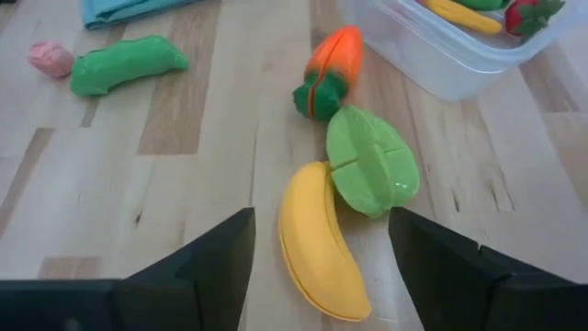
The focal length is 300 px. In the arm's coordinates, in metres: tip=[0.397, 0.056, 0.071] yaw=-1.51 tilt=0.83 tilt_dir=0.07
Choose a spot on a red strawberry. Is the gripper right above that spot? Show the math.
Red strawberry: at (534, 19)
Spot straight below the gripper: (317, 250)
Gap right in the image ≈ 0.182 m
Gap up in the image ≈ 0.183 m
Image right, in the arm's axes = (cos(yaw), sin(yaw)) = (cos(-1.51), sin(-1.51)) = (0.061, -0.998)
Image up, in the arm's axes = (-sin(yaw), cos(yaw)) = (0.998, 0.061)
Move = gap right × image right + gap up × image up = 0.182 × (0.061, -0.998) + 0.183 × (0.998, 0.061) = (0.194, -0.170) m
New position = tip + move = (0.397, 0.056) + (0.194, -0.170) = (0.591, -0.114) m
Length of the move = √(0.194² + (-0.170)²) = 0.258 m
Lined up (within 0.02 m)? 0.258 ≥ 0.02, so no
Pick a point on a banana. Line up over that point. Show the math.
Banana: at (323, 269)
Spot straight below the gripper: (317, 250)
Gap right in the image ≈ 0.002 m
Gap up in the image ≈ -0.010 m
Image right, in the arm's axes = (cos(yaw), sin(yaw)) = (cos(-1.51), sin(-1.51)) = (0.061, -0.998)
Image up, in the arm's axes = (-sin(yaw), cos(yaw)) = (0.998, 0.061)
Move = gap right × image right + gap up × image up = 0.002 × (0.061, -0.998) + (-0.010) × (0.998, 0.061) = (-0.010, -0.003) m
New position = tip + move = (0.397, 0.056) + (-0.010, -0.003) = (0.387, 0.053) m
Length of the move = √((-0.010)² + (-0.003)²) = 0.010 m
Lined up already (within 0.02 m)? 0.010 < 0.02, so yes
